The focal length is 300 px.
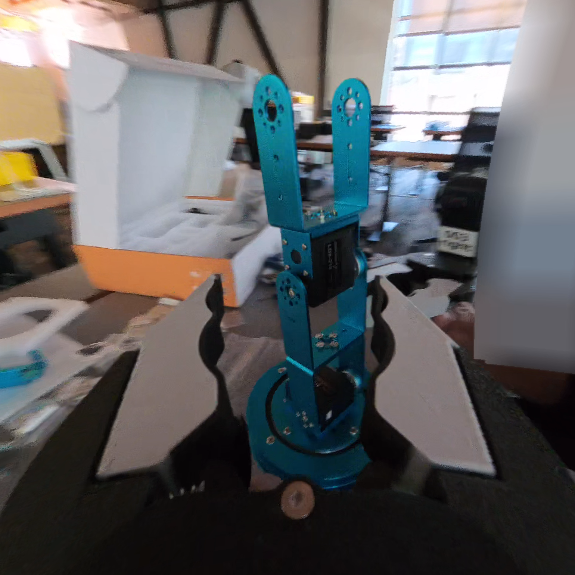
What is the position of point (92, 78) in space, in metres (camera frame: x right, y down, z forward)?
(-0.226, -0.239, 0.380)

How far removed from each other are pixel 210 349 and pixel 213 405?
1.06 inches

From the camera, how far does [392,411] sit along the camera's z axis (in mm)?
68

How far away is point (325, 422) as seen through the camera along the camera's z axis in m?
0.217

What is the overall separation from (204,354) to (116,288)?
1.786ft

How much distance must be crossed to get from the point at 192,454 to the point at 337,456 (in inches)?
6.98

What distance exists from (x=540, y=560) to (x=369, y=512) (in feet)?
0.091

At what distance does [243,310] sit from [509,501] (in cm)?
45.8

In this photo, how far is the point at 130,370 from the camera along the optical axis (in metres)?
0.083

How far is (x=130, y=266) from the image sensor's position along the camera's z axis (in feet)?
1.704

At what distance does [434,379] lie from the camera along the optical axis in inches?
3.01

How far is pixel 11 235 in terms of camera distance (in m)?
1.088

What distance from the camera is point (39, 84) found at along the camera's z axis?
42.57 inches

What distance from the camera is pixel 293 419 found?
23.3cm

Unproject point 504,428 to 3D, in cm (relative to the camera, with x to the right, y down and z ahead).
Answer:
(4.9, 3.2, 6.3)

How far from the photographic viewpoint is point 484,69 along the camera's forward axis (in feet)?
15.657

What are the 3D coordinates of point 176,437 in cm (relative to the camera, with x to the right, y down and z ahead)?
(-2.4, 3.3, 6.4)

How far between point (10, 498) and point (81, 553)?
19 mm
